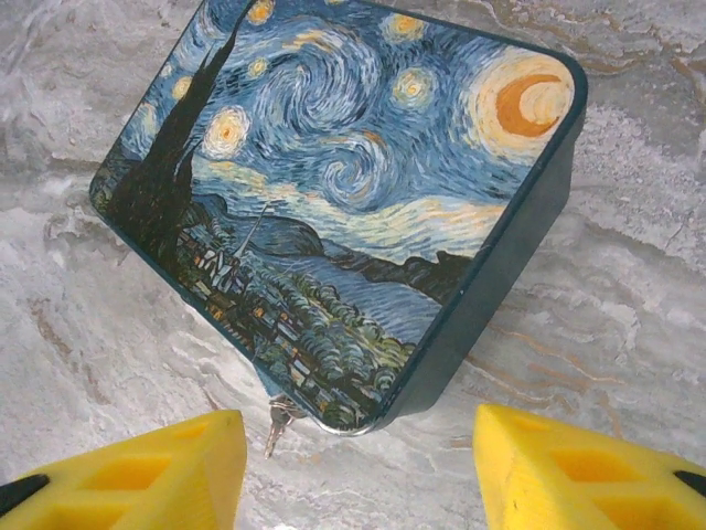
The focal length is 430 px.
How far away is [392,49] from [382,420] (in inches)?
4.72

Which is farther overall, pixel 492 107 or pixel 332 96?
pixel 332 96

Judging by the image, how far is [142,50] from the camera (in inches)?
13.36

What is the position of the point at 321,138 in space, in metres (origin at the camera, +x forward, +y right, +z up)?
(0.149, -0.011, 0.044)

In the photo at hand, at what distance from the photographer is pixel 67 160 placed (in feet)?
1.130

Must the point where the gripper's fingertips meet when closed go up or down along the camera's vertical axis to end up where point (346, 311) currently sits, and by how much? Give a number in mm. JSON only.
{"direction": "up", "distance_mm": 21}

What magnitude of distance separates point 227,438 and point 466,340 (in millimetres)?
103

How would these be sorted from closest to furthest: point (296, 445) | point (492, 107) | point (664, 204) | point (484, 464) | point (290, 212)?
point (484, 464), point (492, 107), point (290, 212), point (664, 204), point (296, 445)

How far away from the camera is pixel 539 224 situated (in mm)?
157

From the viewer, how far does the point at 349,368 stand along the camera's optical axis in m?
0.126

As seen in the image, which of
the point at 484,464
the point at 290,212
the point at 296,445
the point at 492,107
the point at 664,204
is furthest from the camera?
the point at 296,445

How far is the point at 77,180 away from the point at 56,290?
88mm

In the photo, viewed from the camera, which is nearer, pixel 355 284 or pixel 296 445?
pixel 355 284

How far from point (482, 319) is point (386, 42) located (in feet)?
0.352

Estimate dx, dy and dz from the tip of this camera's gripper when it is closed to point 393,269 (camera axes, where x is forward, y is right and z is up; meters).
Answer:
(0.034, 0.010, 0.034)

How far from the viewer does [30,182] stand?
359 millimetres

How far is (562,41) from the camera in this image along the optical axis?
0.202 m

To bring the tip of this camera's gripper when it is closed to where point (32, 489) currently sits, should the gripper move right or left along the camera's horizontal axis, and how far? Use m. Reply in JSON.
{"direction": "left", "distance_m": 0.048}

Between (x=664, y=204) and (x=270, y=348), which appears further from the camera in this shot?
(x=664, y=204)

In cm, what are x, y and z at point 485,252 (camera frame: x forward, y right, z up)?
(11.9, 3.6, 0.4)

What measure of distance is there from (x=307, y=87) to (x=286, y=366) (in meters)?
0.099

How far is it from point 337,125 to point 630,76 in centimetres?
13.6

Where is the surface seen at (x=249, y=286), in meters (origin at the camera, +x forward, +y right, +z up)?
(0.147, -0.036, -0.007)

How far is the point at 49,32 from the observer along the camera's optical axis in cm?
40.9

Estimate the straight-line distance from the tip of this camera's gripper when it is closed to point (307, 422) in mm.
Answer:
124

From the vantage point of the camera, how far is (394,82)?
0.468 feet

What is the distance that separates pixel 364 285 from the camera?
130mm
